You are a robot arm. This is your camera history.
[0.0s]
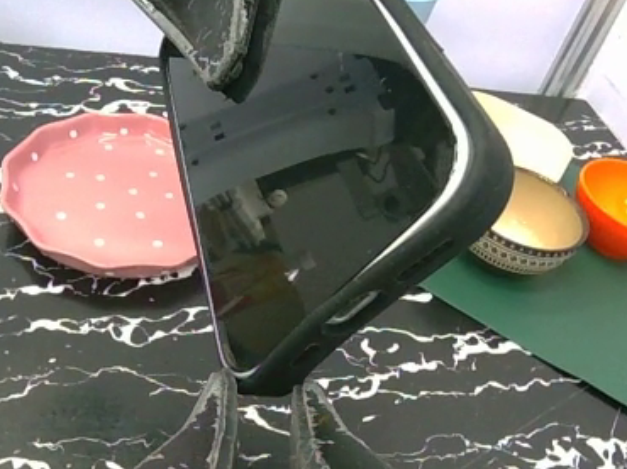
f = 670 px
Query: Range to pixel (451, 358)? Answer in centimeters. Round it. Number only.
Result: 50
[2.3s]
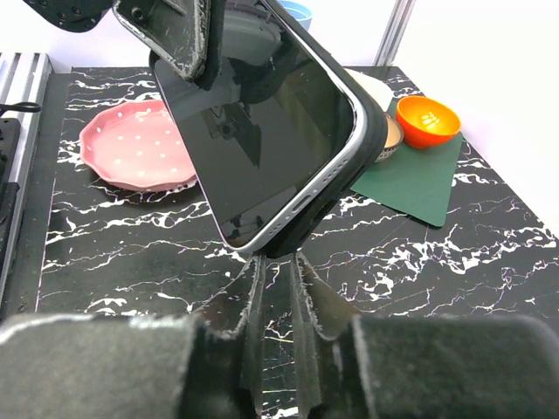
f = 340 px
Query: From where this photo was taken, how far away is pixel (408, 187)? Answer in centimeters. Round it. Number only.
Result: 54
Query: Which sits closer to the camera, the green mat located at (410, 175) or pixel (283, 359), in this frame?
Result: pixel (283, 359)
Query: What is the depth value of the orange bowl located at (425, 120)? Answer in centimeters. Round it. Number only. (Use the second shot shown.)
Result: 62
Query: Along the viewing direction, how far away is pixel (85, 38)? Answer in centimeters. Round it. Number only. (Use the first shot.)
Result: 74
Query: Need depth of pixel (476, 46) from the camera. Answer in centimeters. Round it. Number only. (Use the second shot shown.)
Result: 62
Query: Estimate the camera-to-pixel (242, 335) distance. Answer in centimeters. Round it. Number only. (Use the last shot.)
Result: 6
